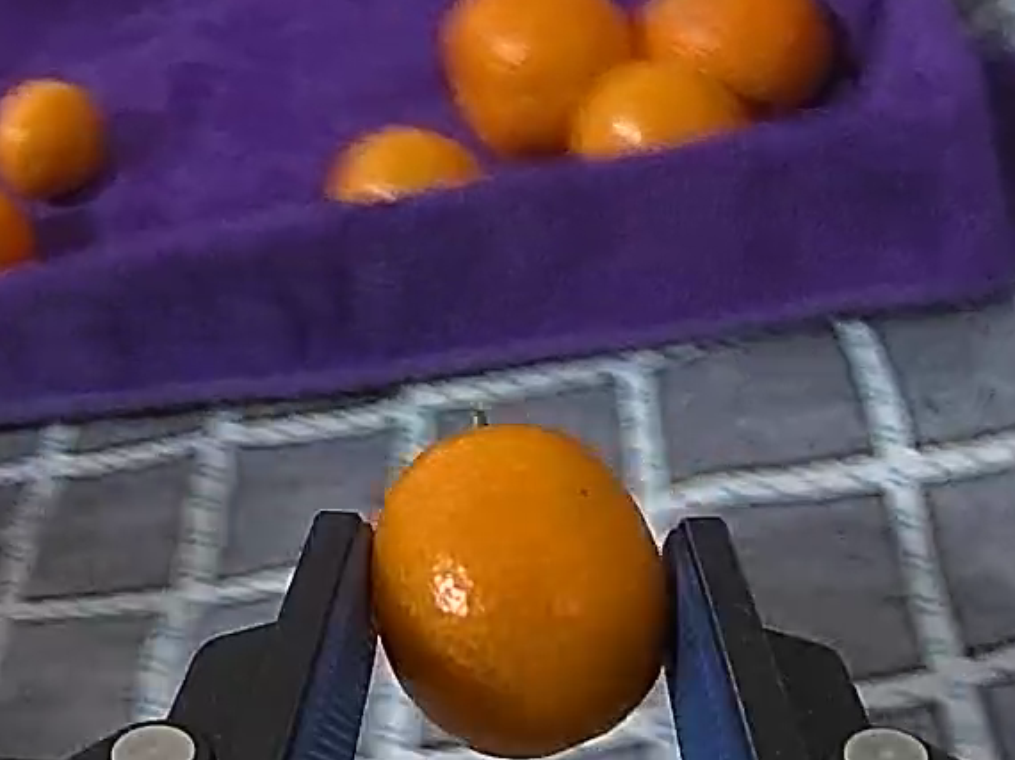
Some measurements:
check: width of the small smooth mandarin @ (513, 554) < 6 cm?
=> Yes.
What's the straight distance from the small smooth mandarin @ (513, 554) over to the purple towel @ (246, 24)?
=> 27.3 cm.
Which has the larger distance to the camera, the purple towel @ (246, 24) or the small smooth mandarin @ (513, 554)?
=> The purple towel.
